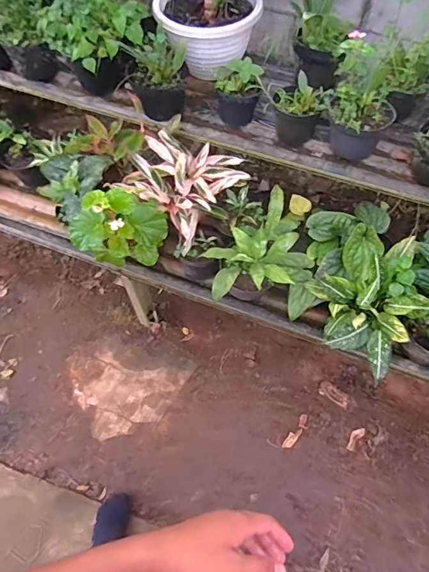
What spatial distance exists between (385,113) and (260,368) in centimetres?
98.3

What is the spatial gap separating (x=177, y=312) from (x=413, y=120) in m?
1.14

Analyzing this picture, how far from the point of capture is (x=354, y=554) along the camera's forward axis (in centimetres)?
131.1

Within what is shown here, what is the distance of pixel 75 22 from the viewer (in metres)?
1.17

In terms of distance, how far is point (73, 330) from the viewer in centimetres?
174.6

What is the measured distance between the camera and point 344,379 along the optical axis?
164.0cm

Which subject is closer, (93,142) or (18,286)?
(93,142)

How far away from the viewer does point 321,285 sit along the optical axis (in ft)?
3.65

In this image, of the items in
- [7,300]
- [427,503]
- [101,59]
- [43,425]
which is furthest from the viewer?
[7,300]

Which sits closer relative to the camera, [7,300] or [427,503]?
[427,503]

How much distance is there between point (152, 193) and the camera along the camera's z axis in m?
1.27

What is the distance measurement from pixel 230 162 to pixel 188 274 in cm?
37.2

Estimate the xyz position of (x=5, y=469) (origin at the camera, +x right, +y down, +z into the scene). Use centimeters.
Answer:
(-68.7, 60.2, 149.0)

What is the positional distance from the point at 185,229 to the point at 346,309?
19.19 inches

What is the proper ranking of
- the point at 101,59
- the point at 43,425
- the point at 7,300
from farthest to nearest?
the point at 7,300 > the point at 43,425 > the point at 101,59

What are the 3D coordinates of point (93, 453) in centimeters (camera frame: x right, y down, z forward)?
(-40.1, 55.5, 148.5)

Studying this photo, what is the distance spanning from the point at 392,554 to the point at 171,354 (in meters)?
0.96

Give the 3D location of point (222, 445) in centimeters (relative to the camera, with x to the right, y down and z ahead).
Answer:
(3.0, 54.6, 150.3)

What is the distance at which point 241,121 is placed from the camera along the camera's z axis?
127.9cm

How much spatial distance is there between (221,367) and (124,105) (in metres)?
0.99

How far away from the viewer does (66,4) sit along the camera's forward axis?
1155mm

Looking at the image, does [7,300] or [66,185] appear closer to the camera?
[66,185]

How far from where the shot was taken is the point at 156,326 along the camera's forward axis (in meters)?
1.74
